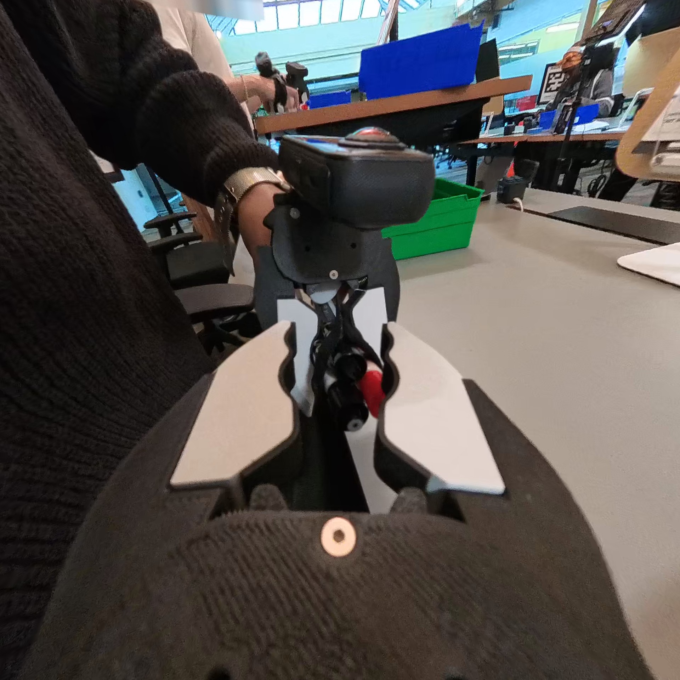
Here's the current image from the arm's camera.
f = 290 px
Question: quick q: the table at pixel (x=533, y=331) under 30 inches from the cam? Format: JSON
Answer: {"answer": true}

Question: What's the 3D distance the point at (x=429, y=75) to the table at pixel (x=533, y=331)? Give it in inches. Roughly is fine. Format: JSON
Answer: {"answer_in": 29}

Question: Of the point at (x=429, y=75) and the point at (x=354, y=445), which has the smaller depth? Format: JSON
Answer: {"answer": "point at (x=354, y=445)"}

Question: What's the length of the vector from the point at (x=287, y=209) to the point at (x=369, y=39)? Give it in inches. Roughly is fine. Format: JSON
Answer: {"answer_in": 266}

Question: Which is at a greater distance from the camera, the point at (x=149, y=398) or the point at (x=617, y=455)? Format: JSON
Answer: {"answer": "point at (x=617, y=455)"}

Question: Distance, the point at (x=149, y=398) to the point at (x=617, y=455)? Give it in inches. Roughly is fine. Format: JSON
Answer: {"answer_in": 13}

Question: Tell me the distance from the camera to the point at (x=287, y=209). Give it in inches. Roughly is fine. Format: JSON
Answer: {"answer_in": 7}

